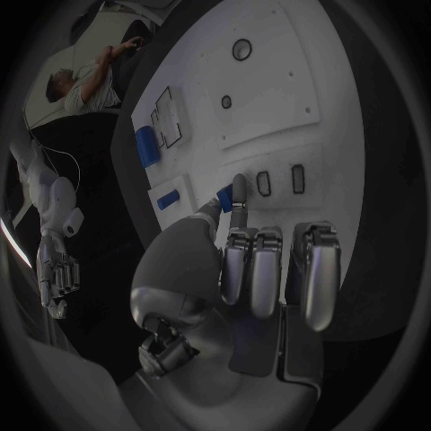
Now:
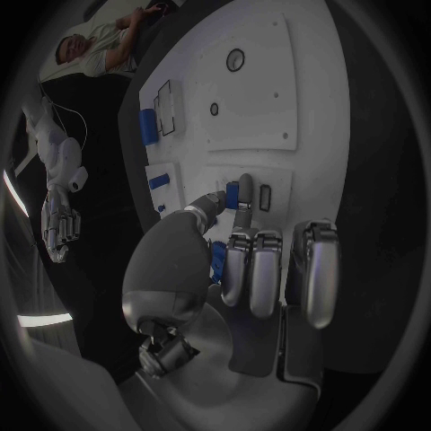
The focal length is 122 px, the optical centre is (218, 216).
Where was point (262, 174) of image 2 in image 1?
[291, 155]
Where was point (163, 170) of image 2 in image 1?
[171, 186]
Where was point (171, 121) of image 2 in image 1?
[175, 130]
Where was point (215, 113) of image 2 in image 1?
[228, 105]
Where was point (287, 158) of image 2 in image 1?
[312, 133]
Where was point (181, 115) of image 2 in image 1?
[186, 120]
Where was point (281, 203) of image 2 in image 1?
[315, 179]
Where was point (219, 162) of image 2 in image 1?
[238, 157]
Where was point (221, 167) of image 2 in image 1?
[243, 161]
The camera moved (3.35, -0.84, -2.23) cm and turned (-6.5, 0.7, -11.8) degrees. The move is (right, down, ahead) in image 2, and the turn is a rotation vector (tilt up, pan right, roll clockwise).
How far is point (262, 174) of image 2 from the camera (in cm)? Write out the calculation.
Same point in image 1: (291, 155)
Lens distortion: too large to triangulate
Depth ≈ 11.7 cm
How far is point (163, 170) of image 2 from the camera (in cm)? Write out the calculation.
Same point in image 1: (171, 186)
Lens distortion: too large to triangulate
Depth ≈ 22.2 cm
